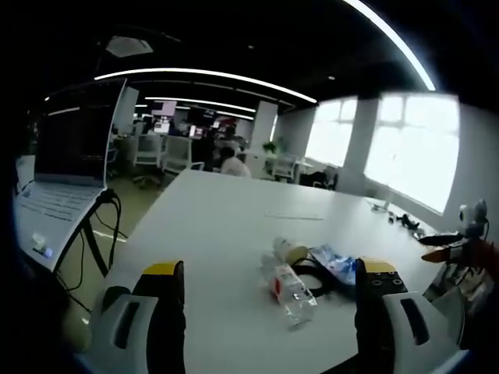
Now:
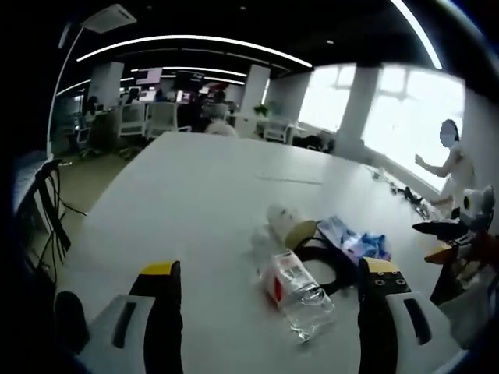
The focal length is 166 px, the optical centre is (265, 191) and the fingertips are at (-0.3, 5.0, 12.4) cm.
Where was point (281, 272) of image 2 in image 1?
[280, 276]
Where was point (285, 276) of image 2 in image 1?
[283, 279]
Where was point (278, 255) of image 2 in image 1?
[279, 266]
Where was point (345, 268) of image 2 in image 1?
[329, 280]
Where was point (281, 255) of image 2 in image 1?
[280, 266]
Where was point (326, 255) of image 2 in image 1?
[315, 271]
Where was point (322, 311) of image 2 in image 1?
[307, 302]
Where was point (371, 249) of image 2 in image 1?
[346, 266]
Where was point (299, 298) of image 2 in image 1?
[292, 294]
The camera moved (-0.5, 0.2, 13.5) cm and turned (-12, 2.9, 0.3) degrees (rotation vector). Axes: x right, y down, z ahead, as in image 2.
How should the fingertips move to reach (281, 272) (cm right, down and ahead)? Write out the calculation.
Same point in image 1: (280, 276)
Lens distortion: too large to triangulate
Depth by eye ≈ 17.9 cm
Right of the camera ≈ 1.8 cm
Down from the camera ≈ 9.6 cm
Offset = (right, down, depth) − fingertips = (1.8, 9.6, 17.9) − (-0.3, 5.0, 12.4) = (2.1, 4.6, 5.5) cm
Between the fingers? no
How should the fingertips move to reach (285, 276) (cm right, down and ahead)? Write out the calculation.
Same point in image 1: (283, 279)
Lens distortion: too large to triangulate
Depth by eye ≈ 17.5 cm
Right of the camera ≈ 2.3 cm
Down from the camera ≈ 10.0 cm
Offset = (right, down, depth) − fingertips = (2.3, 10.0, 17.5) − (-0.3, 5.0, 12.4) = (2.6, 5.0, 5.1) cm
Between the fingers? no
